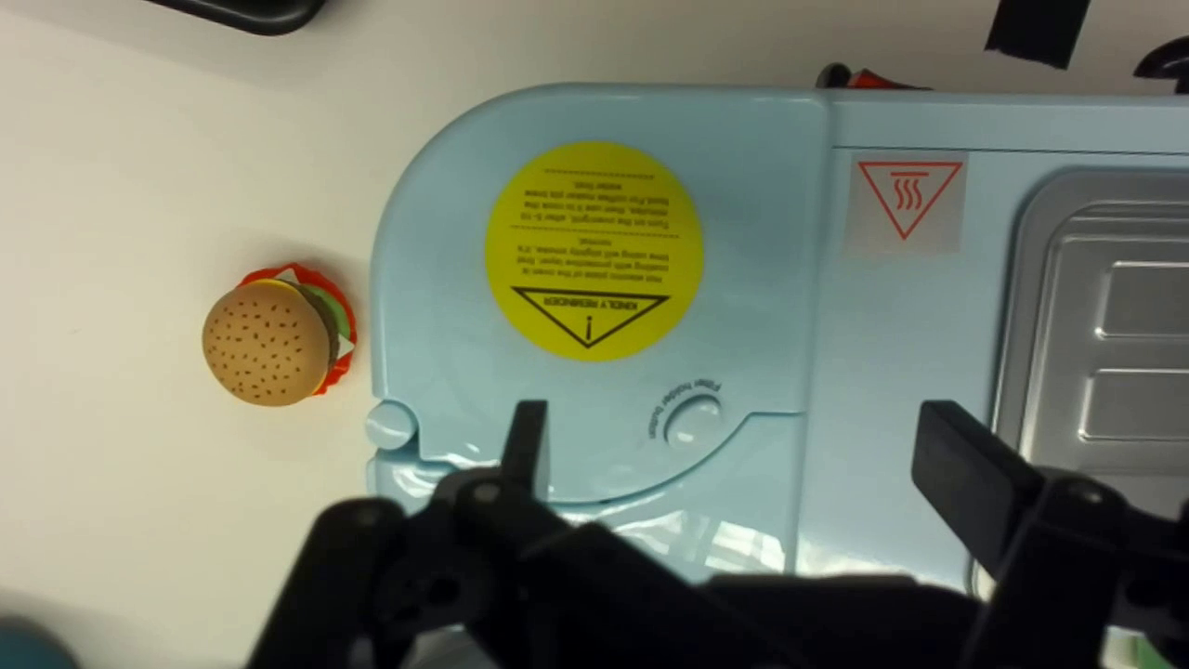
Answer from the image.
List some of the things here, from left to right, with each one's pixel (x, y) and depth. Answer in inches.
toy hamburger: [284, 335], 14.3 in
light blue breakfast machine: [734, 312], 8.1 in
red and black object: [836, 75], 9.7 in

